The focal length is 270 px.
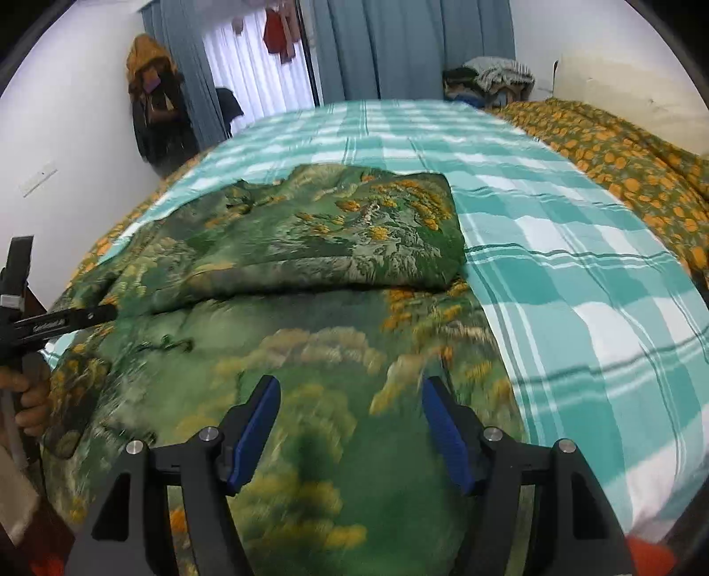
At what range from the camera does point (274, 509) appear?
0.363 feet

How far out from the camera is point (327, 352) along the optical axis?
18.0 centimetres

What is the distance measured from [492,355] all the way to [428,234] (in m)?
0.132

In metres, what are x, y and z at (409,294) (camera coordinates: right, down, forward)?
(0.046, -0.009, 0.216)

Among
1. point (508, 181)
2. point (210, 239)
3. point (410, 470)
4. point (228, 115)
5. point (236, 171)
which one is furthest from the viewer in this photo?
point (228, 115)

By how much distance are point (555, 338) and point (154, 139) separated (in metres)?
2.683

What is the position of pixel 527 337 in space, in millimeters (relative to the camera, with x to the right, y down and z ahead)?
(149, 27, 196)

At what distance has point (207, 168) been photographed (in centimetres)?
72.9

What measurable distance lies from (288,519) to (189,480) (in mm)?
86

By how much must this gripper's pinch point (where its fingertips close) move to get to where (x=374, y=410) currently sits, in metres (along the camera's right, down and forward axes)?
(0.012, 0.024, 0.019)

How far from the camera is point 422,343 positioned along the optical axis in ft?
0.582

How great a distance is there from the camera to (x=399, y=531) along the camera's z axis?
10.1cm

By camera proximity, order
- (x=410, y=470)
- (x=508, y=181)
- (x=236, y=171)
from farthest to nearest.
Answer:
1. (x=236, y=171)
2. (x=508, y=181)
3. (x=410, y=470)

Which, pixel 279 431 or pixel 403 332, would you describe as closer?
pixel 279 431

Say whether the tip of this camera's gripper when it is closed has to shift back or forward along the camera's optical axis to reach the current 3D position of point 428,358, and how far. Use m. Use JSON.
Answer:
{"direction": "forward", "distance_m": 0.039}

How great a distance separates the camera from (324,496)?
117mm

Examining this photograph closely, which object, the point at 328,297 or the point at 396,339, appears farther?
the point at 328,297

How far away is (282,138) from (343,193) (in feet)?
2.355

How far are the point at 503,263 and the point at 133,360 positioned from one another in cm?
40.0

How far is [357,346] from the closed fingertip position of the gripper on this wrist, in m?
0.053

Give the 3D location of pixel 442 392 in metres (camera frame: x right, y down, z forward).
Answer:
(0.036, 0.034, 0.100)

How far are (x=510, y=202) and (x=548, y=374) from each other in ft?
1.054

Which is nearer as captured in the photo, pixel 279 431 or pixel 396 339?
pixel 279 431

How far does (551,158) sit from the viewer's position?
525mm

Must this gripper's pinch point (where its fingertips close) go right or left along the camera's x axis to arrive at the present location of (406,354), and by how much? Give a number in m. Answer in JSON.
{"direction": "right", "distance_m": 0.034}

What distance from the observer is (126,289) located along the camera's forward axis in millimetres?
303

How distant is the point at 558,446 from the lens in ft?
0.199
